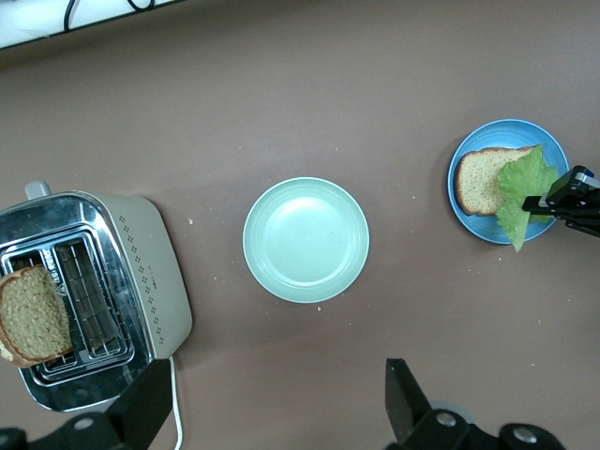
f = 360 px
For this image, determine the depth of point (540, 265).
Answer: about 607 mm
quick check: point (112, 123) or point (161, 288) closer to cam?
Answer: point (161, 288)
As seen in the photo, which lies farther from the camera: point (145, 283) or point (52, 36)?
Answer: point (52, 36)
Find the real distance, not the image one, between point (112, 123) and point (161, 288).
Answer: about 292 mm
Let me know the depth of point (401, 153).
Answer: about 593 mm
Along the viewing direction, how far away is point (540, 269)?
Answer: about 607 mm
